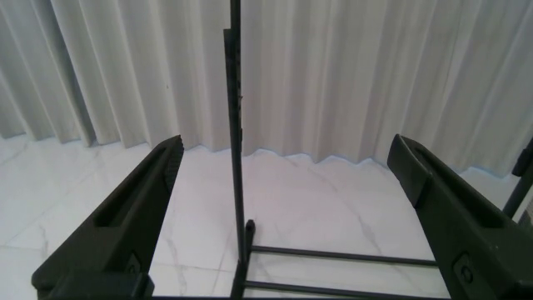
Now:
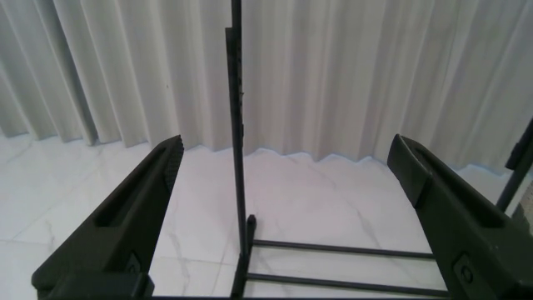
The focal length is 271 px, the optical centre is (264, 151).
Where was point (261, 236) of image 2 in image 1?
[260, 242]
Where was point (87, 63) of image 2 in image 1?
[85, 64]
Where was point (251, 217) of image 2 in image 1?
[250, 222]
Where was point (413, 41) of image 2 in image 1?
[415, 43]
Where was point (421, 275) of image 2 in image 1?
[424, 283]
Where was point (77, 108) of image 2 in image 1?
[75, 109]
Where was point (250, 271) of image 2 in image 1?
[248, 278]
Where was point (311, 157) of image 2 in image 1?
[311, 158]
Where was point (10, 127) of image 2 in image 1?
[7, 128]
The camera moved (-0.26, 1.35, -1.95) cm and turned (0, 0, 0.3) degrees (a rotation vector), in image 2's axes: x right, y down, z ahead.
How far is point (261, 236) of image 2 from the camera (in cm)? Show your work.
In image 1: (260, 242)
Lens distortion: small
Without the rotation = (260, 242) rotated by (0, 0, -0.3) degrees = (260, 242)
Disparity in y = 242 − 236 = 6 px, too small to triangulate
Depth ≈ 103.7 cm
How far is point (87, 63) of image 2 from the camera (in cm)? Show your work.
In image 1: (85, 64)
Lens distortion: small
Without the rotation = (85, 64) rotated by (0, 0, -0.3) degrees = (85, 65)
Disparity in x = 85 − 87 = -2 px, too small to triangulate
Depth ≈ 140.2 cm
